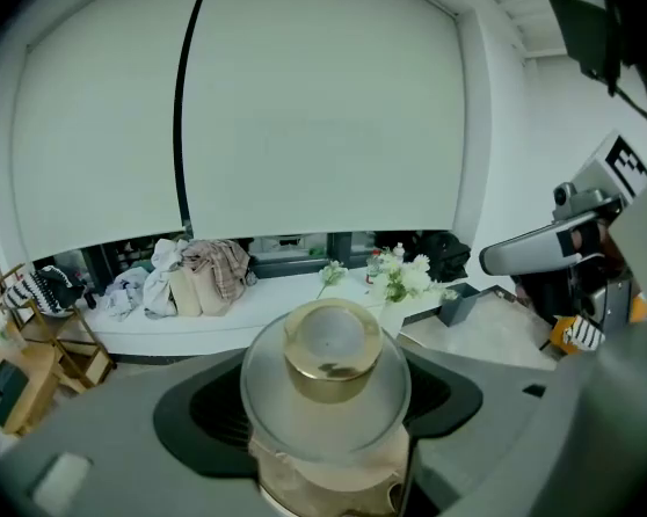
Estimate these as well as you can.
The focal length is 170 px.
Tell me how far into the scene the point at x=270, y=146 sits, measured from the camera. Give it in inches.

28.1 in.

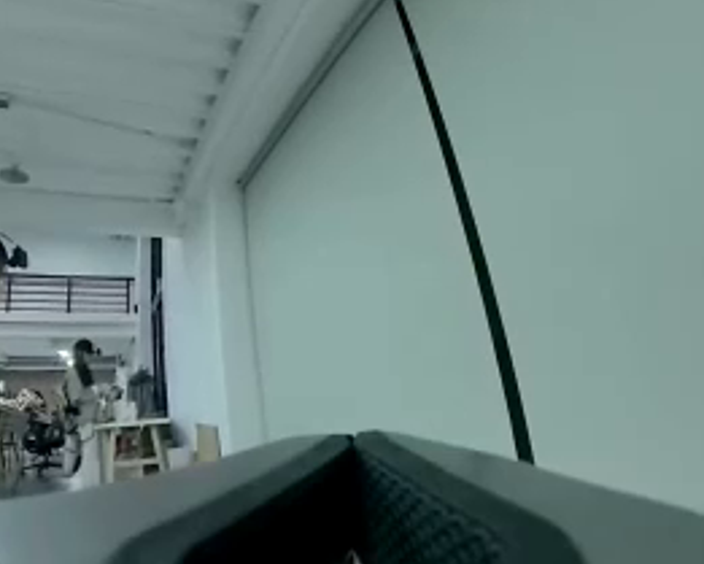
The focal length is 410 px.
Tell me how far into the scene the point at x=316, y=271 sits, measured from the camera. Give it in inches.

73.6 in.

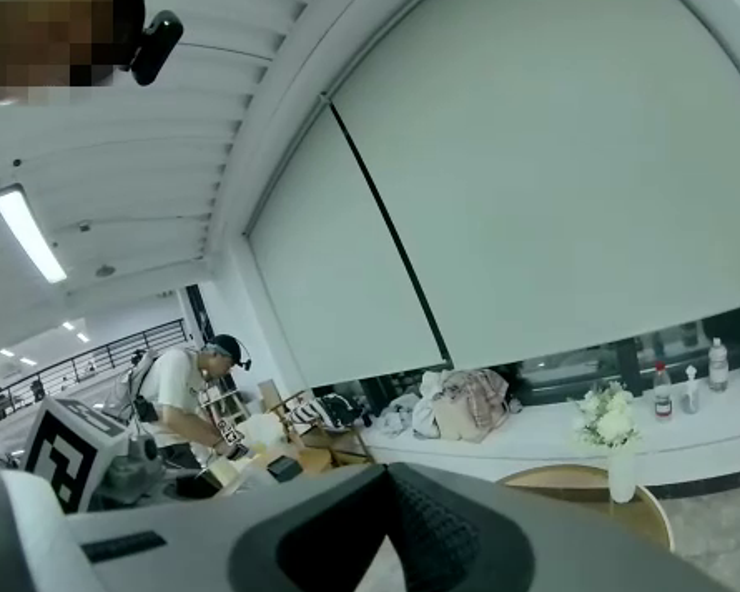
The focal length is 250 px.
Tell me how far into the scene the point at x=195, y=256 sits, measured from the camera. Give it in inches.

125.4 in.

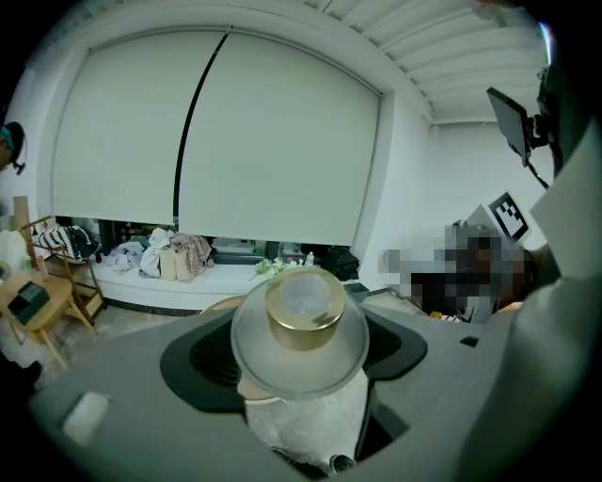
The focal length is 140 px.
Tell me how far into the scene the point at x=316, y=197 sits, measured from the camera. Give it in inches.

50.4 in.

